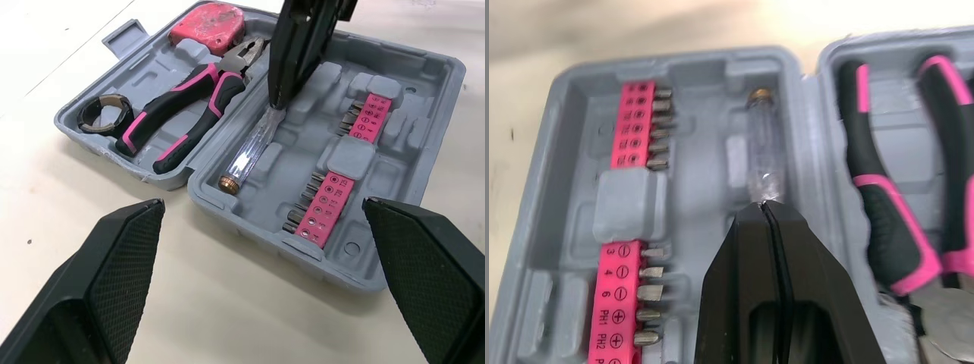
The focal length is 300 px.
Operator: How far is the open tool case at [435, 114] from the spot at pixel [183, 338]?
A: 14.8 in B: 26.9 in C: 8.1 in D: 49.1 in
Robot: C
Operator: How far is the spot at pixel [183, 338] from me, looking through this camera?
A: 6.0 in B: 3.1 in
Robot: A
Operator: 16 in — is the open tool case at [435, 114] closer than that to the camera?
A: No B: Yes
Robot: B
